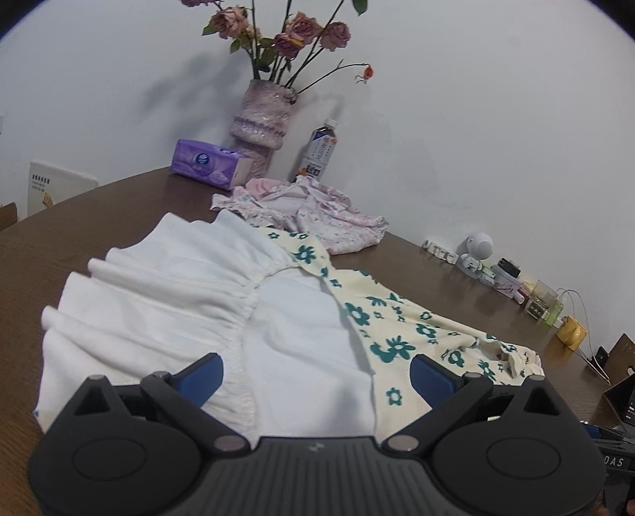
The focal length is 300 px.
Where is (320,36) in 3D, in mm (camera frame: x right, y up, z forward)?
(6, 509, 439)

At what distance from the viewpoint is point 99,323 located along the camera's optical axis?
136 mm

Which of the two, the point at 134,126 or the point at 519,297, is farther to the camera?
the point at 519,297

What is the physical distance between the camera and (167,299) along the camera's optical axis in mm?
185

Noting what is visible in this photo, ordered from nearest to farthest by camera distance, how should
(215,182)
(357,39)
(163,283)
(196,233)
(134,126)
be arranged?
(163,283) → (196,233) → (215,182) → (357,39) → (134,126)

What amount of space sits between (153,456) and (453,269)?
0.798 m

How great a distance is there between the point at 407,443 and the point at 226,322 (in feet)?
0.519

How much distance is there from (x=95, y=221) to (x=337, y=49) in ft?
2.252

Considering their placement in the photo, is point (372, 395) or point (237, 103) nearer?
point (372, 395)

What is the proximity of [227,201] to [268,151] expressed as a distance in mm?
280

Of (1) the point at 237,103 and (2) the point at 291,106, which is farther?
(1) the point at 237,103

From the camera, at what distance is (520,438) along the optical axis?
5.2 centimetres

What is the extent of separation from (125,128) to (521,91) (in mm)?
1186

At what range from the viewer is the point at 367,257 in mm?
495

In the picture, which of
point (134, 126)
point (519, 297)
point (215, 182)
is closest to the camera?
point (215, 182)

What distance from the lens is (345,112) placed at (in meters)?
0.651

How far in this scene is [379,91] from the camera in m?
0.622

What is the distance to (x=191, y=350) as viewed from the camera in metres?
0.164

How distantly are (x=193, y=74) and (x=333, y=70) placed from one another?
37.3 cm

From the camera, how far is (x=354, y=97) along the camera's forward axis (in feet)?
2.074

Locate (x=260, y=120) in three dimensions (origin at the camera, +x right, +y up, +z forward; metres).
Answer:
(-0.121, 0.356, 0.549)

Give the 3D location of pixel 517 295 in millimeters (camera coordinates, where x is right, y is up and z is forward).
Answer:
(643, -25, 794)

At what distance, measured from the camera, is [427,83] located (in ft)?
1.980
